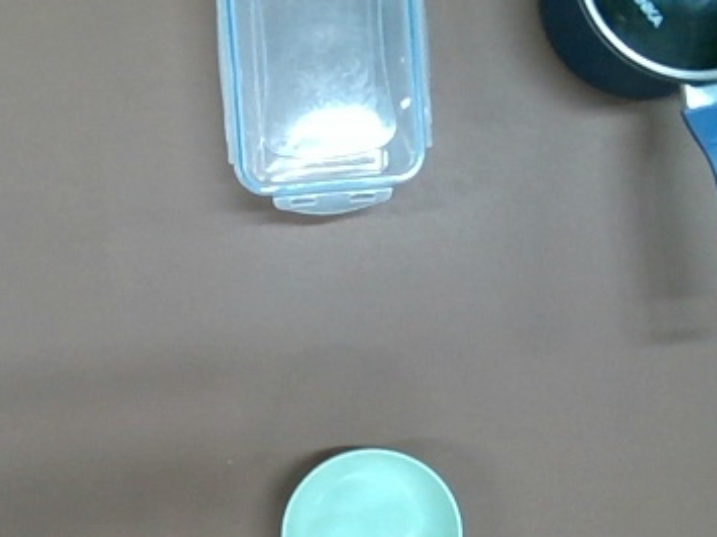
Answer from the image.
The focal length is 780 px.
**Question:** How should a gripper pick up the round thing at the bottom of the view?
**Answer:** Pinch it gently by its rim and keep it level as it is lifted.

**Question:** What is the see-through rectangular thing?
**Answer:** It's a clear plastic food container with a clip-on lid.

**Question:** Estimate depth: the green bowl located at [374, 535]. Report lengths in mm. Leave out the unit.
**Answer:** 620

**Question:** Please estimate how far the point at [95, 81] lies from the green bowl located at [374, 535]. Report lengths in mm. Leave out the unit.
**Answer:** 422

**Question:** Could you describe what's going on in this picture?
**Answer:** A few kitchen items sit spread out on a plain brownish surface, seen from above. There is a clear plastic container with a clip-on lid at the top, part of a dark blue pot with a handle in the top right corner, and a pale green round dish at the bottom. Most of the middle of the surface is empty.

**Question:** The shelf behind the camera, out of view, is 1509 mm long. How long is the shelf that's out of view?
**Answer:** 1509 mm

